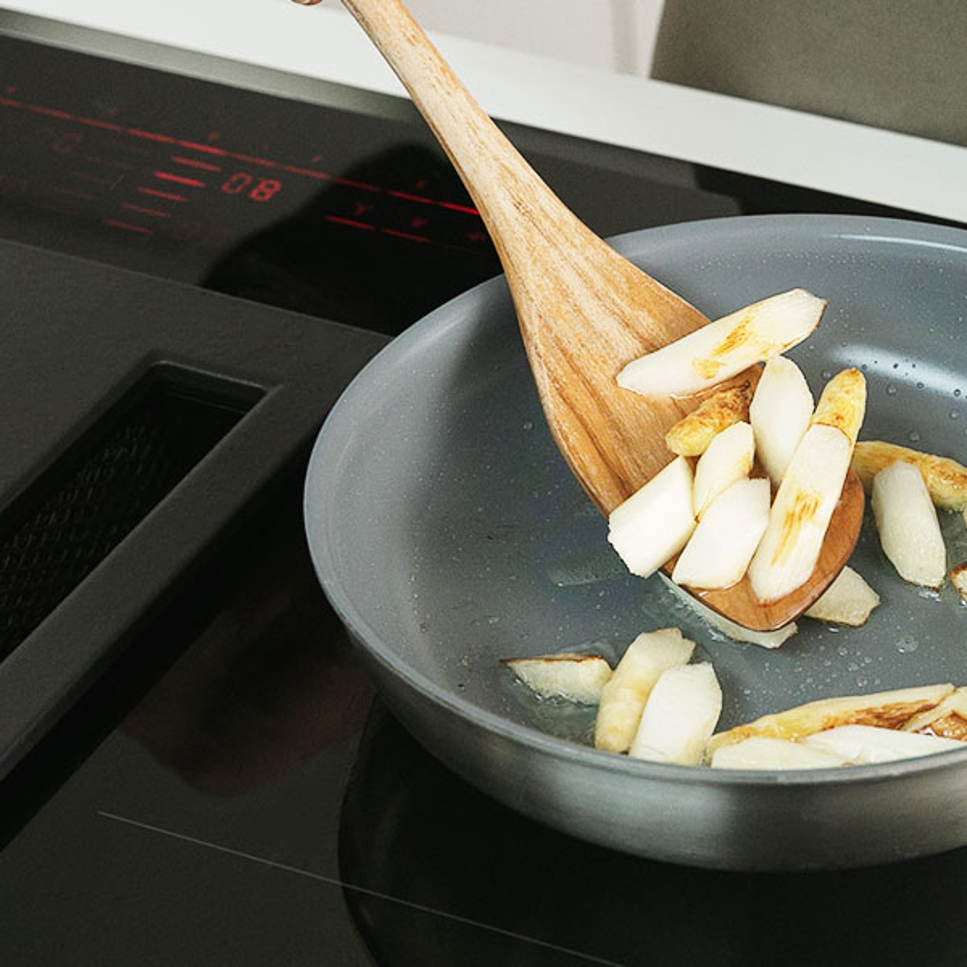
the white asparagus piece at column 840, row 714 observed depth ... 0.567 m
